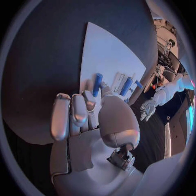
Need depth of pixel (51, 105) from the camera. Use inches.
4.2
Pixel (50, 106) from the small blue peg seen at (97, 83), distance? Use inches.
4.9
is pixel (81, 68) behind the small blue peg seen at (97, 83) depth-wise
no
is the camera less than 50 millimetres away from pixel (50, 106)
no
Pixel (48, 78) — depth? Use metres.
0.074
